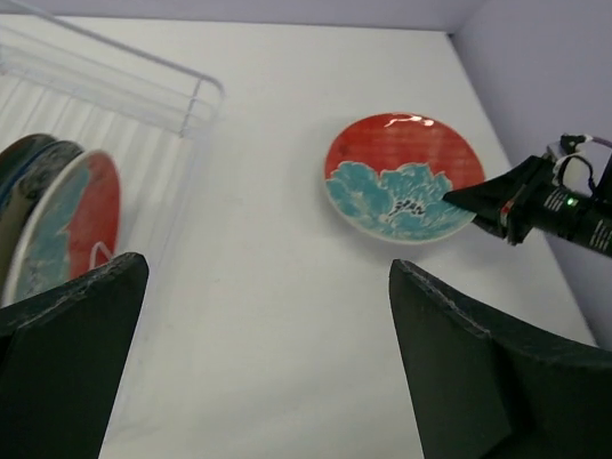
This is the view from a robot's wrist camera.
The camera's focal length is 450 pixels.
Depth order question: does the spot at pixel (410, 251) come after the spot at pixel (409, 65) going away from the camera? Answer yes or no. no
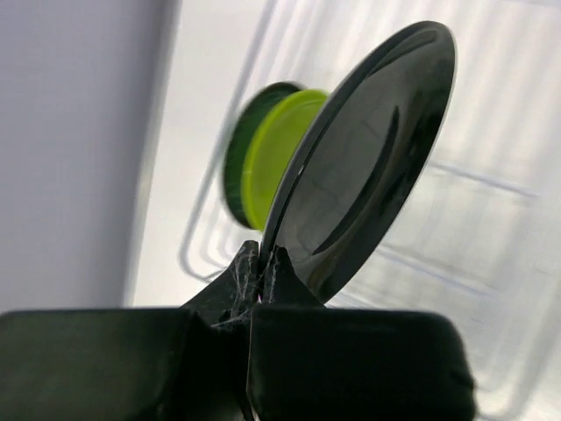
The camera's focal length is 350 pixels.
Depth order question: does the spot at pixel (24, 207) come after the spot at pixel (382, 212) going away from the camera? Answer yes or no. yes
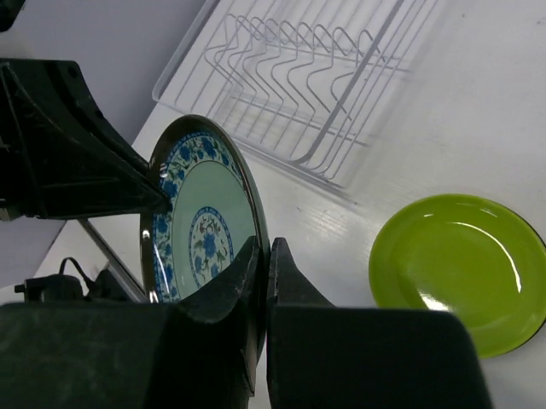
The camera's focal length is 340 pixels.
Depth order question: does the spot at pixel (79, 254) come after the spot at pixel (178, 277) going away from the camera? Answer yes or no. yes
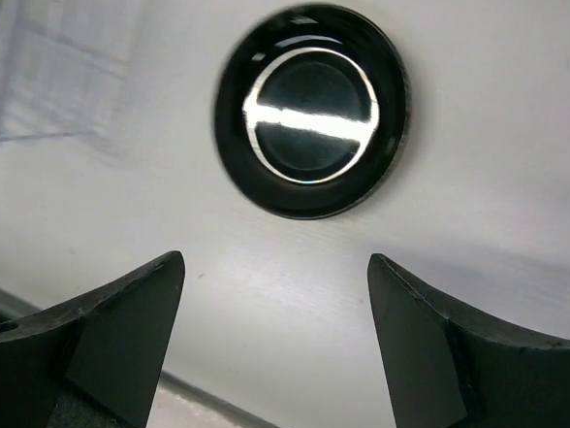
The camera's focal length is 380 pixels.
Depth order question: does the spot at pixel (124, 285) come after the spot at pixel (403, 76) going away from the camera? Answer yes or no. no
